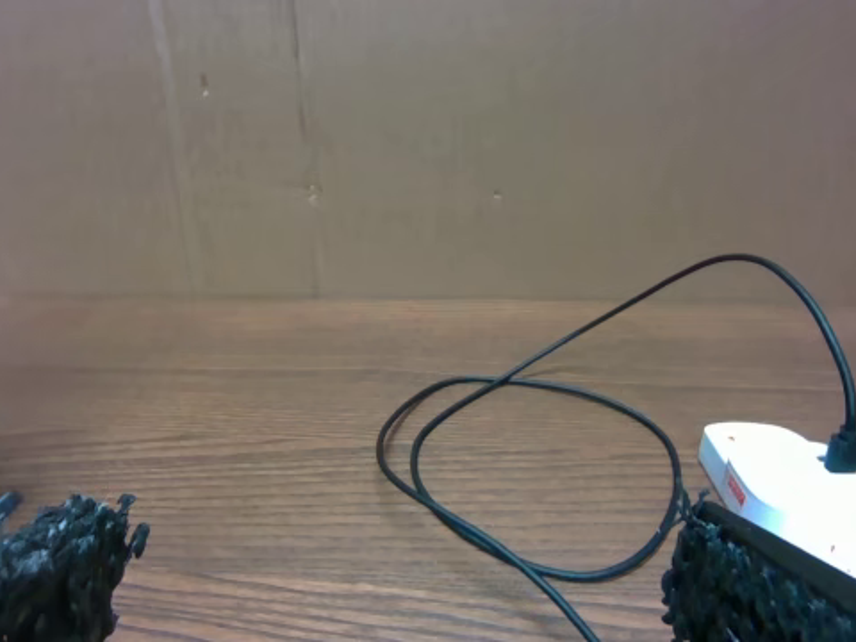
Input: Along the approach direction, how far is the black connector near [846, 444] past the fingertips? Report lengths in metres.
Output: 0.175 metres
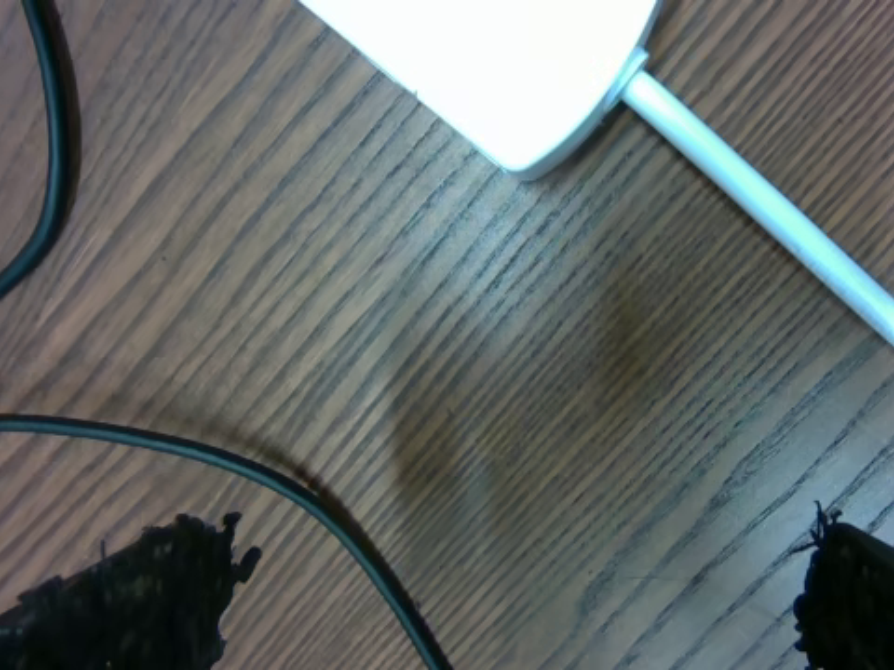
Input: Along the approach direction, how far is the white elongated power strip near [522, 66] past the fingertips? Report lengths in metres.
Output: 0.064 metres
